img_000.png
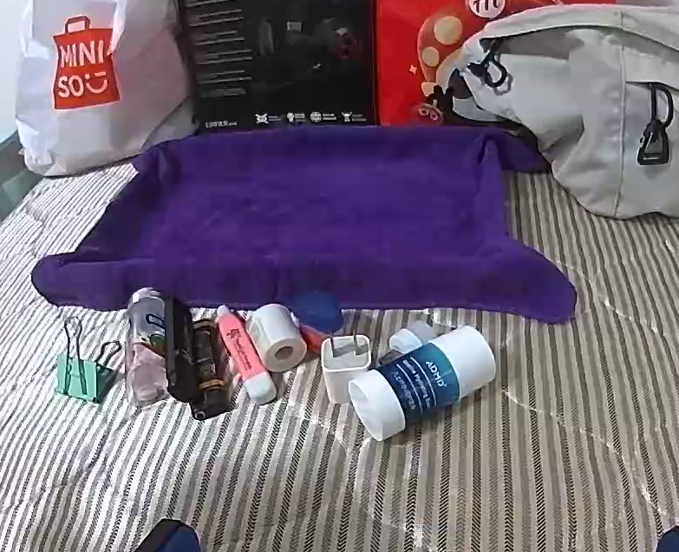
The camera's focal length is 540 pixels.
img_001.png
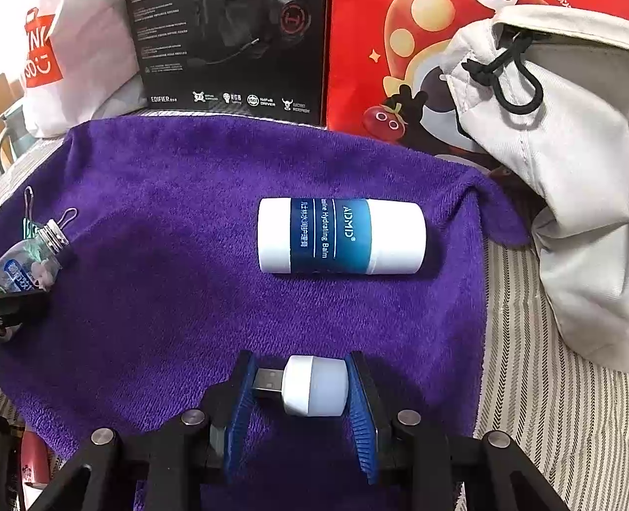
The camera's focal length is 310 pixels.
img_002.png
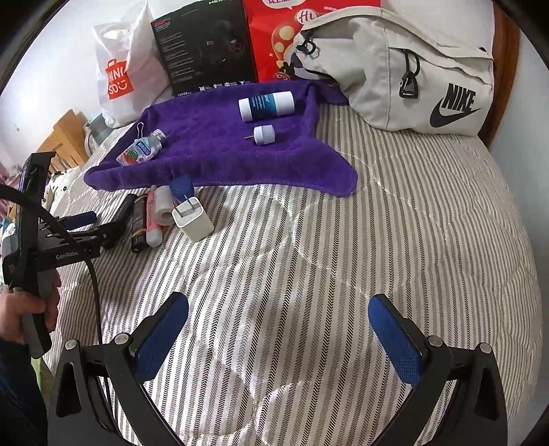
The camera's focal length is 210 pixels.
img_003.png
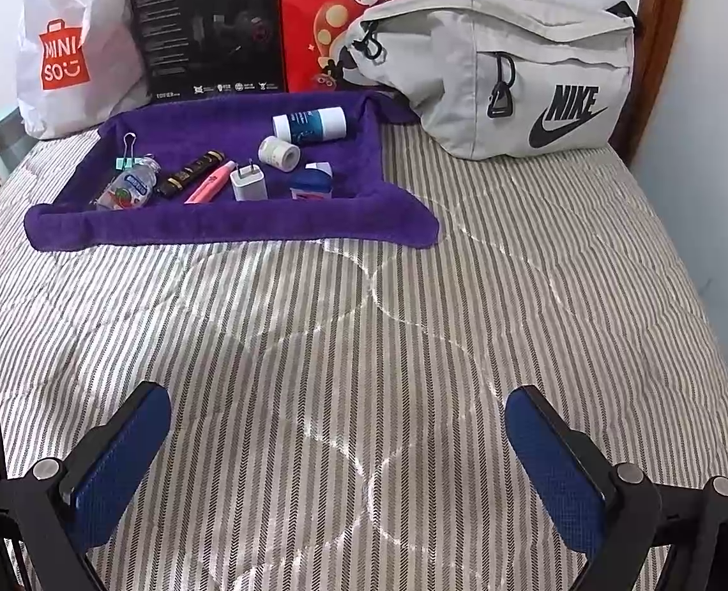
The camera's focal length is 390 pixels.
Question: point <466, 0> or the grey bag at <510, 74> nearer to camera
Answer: Point <466, 0>

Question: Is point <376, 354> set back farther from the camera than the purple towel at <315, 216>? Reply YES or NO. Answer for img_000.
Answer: NO

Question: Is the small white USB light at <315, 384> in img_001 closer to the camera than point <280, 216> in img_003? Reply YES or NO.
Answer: YES

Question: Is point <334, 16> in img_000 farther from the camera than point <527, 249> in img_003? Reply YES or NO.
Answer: YES

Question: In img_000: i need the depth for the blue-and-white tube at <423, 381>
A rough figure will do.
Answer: 10 in

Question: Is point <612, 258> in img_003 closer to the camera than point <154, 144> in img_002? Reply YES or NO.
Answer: NO

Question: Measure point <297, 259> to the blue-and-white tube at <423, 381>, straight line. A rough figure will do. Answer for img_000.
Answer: 5 in

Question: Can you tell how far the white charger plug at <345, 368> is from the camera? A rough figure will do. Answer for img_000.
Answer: 11 in

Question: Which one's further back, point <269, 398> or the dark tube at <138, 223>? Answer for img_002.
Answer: The dark tube at <138, 223>

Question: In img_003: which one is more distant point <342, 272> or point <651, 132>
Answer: Point <651, 132>

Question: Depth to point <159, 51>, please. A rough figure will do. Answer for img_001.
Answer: 9 in

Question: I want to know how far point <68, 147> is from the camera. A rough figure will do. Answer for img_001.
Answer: 8 in

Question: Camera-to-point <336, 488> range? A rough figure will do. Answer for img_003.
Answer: 8 in

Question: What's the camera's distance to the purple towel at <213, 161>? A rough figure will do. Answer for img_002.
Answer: 8 in

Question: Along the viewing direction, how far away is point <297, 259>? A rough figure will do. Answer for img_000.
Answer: 14 in

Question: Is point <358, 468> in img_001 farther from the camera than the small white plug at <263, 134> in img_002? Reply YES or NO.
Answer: NO

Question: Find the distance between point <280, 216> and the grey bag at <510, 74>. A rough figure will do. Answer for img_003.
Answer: 10 in

